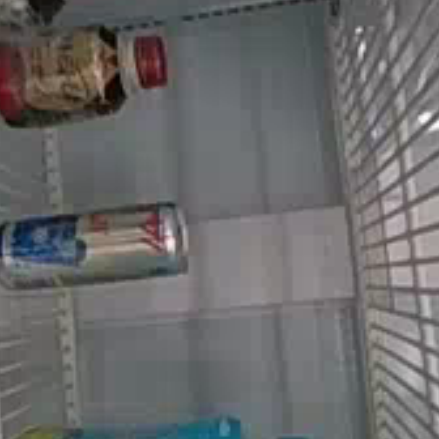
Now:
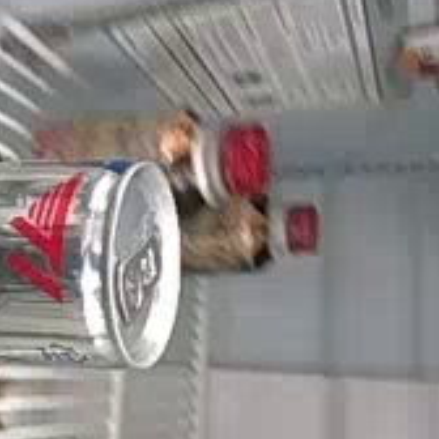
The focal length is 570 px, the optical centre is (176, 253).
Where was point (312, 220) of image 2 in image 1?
[161, 54]
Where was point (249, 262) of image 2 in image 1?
[102, 96]
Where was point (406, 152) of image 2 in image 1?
out of view
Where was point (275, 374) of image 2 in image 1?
hidden
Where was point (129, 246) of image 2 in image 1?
out of view
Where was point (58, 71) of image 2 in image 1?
out of view
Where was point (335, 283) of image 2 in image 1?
[183, 135]
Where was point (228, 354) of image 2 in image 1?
hidden
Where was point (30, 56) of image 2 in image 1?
out of view
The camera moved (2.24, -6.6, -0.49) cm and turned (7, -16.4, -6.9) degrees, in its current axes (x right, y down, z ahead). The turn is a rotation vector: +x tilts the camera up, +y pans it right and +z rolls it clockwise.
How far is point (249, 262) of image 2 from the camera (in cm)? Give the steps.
In image 1: (102, 96)
Lens distortion: small
Corrected for the turn = (102, 96) rotated by (-7, 16.4, 6.9) degrees = (281, 170)
Parallax in y = 170 − 262 = -92 px
Pixels from centre = 170 − 253 = -83 px
Depth = (focal length × move down − pixels from centre × move ahead) ÷ parallax = (570 × (-6.6) − (-83) × (-0.49)) ÷ (-92) = (-3762 − 40.67) ÷ (-92) = -3802.67 ÷ (-92) = 41.3 cm
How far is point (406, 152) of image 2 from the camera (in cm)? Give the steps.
In image 1: out of view, so can't triangulate
Estimated depth ≈ 48.0 cm
